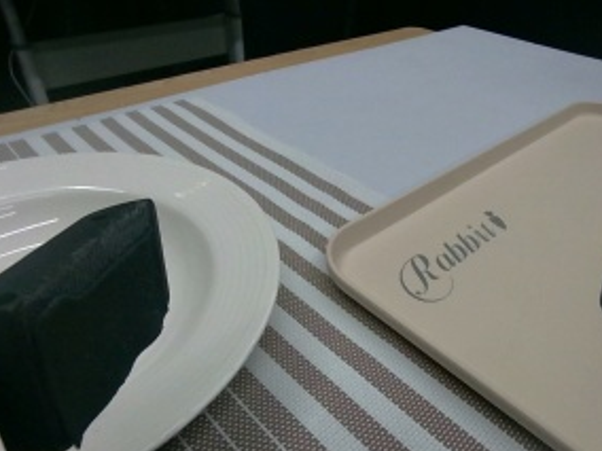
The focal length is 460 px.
Measured from the camera, is pixel <249, 435> farther than pixel <399, 303>? (Y/N)
=> N
Judging by depth only, is pixel <77, 106> nearer to the viewer than pixel <208, 282>? (Y/N)
=> N
Distance from camera to pixel <49, 157>: does it exceed 10 centimeters? (Y/N)
=> Y
Tell me the distance from the camera to pixel <463, 384>. Measure in centimetres.
=> 19.6 centimeters
Find the distance between pixel <488, 350> and the camera. Measure in centimetres.
=> 20.6 centimeters
What's the straight distance from pixel <208, 282> over to pixel <49, 157> in centimetres?
=> 14.0 centimeters
